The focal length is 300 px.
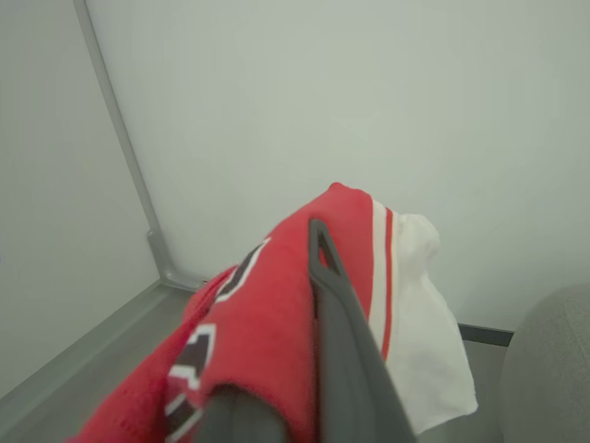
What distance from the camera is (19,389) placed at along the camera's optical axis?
26.22 inches

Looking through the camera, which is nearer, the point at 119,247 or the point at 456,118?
the point at 456,118

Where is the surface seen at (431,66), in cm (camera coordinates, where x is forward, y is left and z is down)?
(50.4, -22.7, -25.8)

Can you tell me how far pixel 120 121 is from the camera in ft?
2.701

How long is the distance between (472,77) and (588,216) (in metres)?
0.311

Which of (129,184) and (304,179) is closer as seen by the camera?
(304,179)

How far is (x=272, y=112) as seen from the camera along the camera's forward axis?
0.653 metres

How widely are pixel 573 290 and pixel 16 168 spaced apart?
3.296 feet

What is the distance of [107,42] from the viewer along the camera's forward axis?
0.737m

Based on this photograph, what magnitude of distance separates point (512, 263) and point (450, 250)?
0.372 ft

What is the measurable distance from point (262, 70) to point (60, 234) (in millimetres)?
611

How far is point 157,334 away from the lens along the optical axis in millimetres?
879

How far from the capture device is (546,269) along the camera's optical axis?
0.580 metres

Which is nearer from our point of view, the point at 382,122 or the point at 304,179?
the point at 382,122

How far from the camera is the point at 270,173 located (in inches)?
28.49

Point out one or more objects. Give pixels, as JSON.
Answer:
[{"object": "clothing", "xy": [265, 307]}]

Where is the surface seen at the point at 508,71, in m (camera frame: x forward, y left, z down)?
(0.465, -0.331, -0.233)

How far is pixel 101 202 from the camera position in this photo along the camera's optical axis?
0.798 meters
